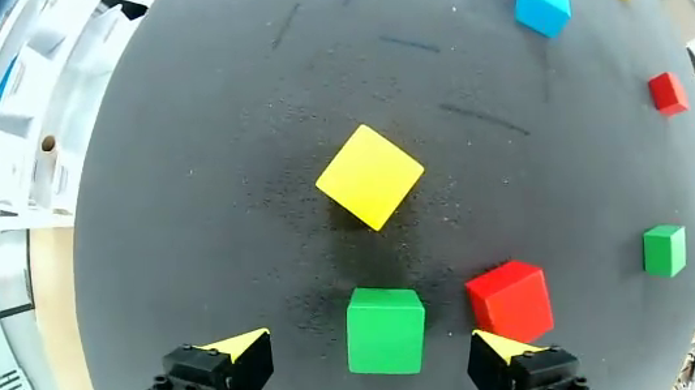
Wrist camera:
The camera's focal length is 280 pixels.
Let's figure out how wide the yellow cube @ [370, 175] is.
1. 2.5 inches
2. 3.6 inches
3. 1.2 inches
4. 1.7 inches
3
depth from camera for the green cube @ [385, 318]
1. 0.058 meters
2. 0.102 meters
2
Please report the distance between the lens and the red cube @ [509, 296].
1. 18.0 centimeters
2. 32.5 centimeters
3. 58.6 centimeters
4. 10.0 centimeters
4
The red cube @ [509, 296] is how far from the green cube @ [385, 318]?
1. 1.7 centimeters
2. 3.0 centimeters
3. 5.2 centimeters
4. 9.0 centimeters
3
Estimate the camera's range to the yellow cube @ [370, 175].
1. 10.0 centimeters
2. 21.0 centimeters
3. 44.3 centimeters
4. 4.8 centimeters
1
